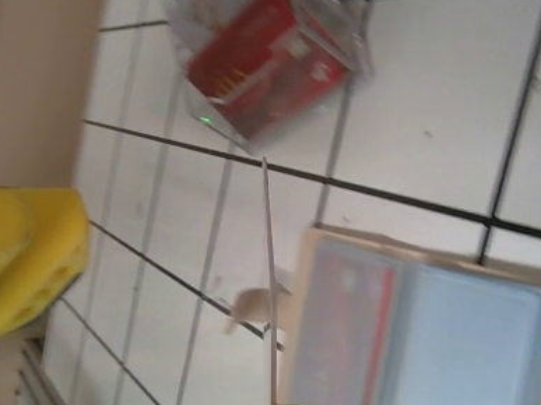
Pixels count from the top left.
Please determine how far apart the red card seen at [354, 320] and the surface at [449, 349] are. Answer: 53 mm
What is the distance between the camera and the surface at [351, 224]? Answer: 285 mm
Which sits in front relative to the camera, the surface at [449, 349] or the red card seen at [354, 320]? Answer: the surface at [449, 349]
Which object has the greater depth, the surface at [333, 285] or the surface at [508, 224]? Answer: the surface at [333, 285]
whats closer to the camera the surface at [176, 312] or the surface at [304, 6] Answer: the surface at [304, 6]
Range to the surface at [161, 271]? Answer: 439 mm
